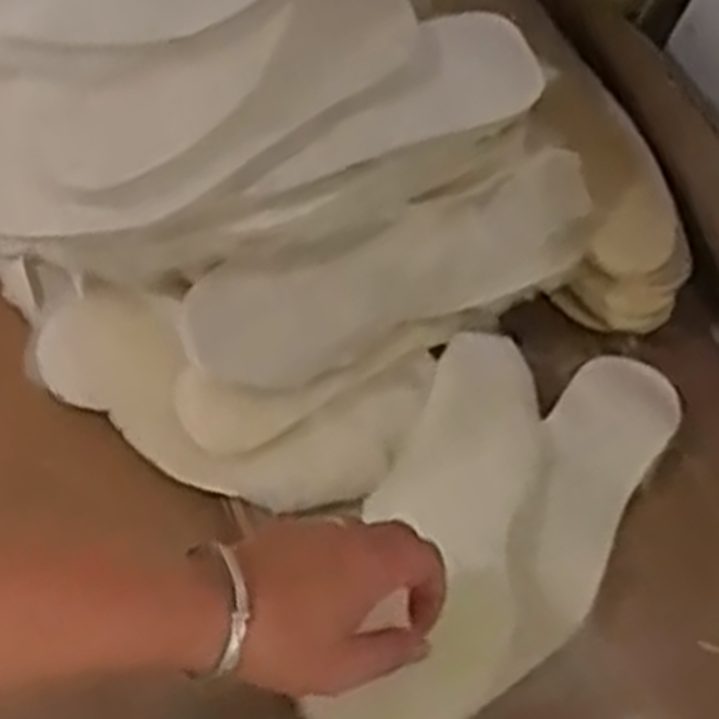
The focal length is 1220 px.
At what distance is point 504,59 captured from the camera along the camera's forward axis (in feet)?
2.336

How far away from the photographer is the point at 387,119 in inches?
26.30

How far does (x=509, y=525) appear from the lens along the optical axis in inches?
26.04

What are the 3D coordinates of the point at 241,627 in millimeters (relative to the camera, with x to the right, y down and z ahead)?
(-47, 107, 477)

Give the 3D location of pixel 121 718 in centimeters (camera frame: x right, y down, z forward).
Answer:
(-11.7, 17.7, 58.2)

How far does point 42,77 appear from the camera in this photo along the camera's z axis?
57.6 cm

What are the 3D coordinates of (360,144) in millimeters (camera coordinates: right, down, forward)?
(-2, -112, 659)

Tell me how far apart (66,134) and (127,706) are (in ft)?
0.925

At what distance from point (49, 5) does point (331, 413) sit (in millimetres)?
255

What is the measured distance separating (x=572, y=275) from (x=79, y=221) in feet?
0.991

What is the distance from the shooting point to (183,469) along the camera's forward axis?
667mm

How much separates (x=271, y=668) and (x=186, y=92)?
276 mm

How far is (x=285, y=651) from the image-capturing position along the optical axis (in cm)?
49.2

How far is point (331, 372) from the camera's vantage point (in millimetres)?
679

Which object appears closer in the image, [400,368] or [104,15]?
[104,15]

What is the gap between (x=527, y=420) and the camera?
70.7 centimetres

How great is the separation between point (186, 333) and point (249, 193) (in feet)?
0.288

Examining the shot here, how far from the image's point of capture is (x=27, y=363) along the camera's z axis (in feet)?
2.242

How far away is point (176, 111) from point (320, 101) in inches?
3.23
